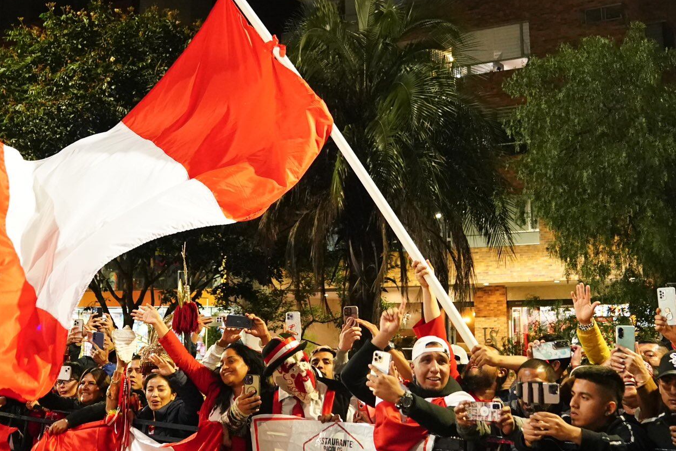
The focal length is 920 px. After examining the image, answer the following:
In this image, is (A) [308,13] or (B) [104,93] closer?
(A) [308,13]

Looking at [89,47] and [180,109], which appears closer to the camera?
[180,109]

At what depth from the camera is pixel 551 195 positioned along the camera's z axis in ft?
67.3

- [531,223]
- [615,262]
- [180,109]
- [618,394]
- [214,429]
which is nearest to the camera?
[618,394]

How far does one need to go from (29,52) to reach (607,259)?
15.7 m

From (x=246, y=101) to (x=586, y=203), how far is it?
14.4 m

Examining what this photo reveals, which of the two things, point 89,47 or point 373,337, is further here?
point 89,47

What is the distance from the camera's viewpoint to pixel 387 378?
4.79 m

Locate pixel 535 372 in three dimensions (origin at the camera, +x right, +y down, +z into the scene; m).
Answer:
(1.17, 0.87, 5.54)

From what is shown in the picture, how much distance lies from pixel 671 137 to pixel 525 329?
31.8 ft

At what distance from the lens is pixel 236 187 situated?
6376 mm

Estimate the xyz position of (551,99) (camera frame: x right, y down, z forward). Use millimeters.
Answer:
(4782, -2824, 20834)

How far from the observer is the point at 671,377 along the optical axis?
475 cm

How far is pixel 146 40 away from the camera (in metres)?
23.4

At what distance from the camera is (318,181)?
1581cm

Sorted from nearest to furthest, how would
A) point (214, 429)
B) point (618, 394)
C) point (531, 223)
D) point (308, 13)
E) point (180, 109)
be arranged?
point (618, 394) → point (214, 429) → point (180, 109) → point (308, 13) → point (531, 223)

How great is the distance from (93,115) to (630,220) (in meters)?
12.6

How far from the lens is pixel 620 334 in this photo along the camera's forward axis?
5.64m

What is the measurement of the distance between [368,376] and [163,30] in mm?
20241

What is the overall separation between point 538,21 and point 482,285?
28.2 ft

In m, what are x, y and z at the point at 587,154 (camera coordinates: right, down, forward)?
(5.38, -1.54, 20.15)

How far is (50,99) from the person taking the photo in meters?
22.5

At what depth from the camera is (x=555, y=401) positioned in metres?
4.16
